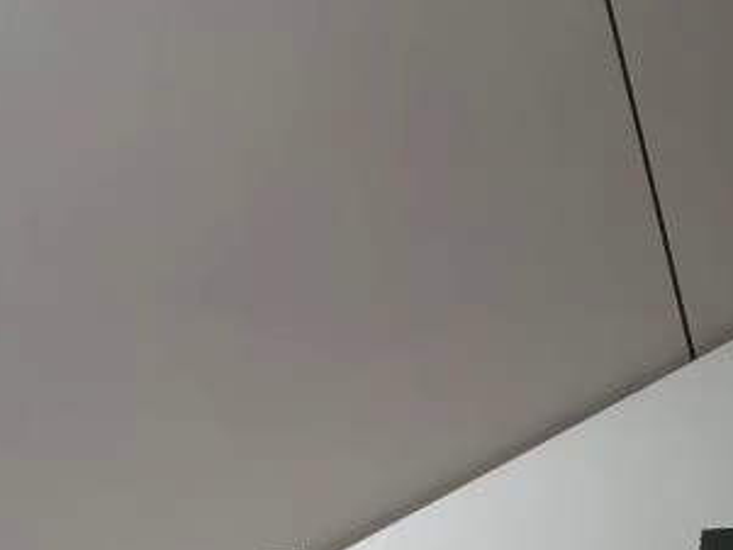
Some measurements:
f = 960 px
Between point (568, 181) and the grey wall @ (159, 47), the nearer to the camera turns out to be the grey wall @ (159, 47).
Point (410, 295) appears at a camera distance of 55.0cm.
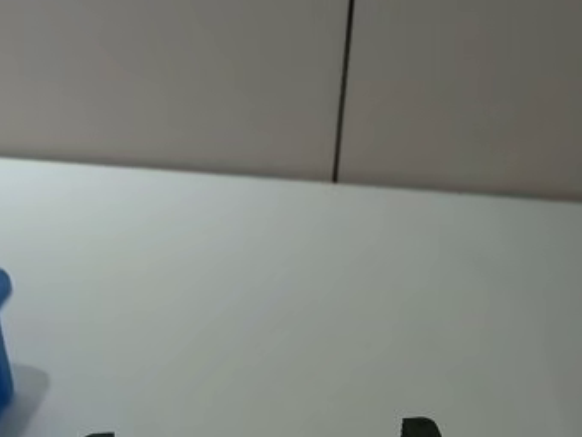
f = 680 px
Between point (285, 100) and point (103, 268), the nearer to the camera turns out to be point (103, 268).
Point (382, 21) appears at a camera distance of 49.8cm.
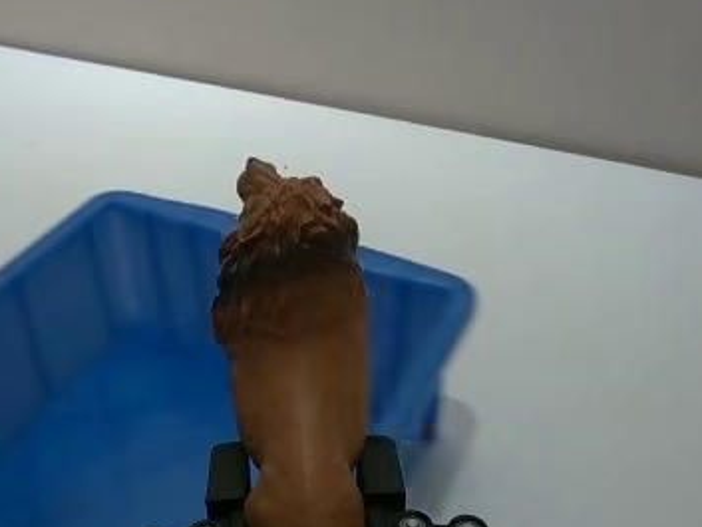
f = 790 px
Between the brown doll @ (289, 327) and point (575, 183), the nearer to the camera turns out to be the brown doll @ (289, 327).
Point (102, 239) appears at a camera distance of 34.7cm.
